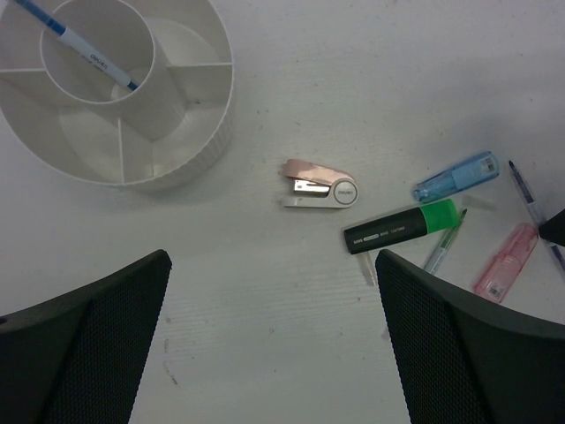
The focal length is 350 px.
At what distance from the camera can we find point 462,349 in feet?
0.257

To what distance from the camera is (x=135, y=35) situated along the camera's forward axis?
0.674ft

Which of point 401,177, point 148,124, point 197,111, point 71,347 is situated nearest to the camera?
point 71,347

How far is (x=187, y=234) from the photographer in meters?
0.308

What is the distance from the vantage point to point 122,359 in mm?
103

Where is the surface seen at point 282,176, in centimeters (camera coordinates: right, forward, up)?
(-0.5, 31.6, 3.5)

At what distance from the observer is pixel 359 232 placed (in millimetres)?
309

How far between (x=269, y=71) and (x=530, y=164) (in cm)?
27.2

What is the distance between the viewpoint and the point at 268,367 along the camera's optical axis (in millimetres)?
314

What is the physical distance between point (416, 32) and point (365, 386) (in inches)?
13.47

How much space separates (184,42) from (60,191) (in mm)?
166

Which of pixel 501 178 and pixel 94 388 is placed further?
pixel 501 178

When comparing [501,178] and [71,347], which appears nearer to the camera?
[71,347]

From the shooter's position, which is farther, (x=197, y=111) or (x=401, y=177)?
(x=401, y=177)

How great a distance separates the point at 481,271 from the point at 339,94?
220mm

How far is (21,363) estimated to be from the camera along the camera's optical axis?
0.214ft

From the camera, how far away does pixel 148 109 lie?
0.719 ft

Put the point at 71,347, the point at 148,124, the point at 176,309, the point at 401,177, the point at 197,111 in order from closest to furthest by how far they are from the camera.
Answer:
the point at 71,347
the point at 148,124
the point at 197,111
the point at 176,309
the point at 401,177

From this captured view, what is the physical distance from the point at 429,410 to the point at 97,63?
0.775 ft

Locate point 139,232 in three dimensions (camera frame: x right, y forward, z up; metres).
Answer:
(-0.131, 0.304, -0.016)

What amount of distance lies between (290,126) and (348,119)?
5.6cm

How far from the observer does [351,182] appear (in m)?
0.296

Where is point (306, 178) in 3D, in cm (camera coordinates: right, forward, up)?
(1.6, 29.5, 3.1)
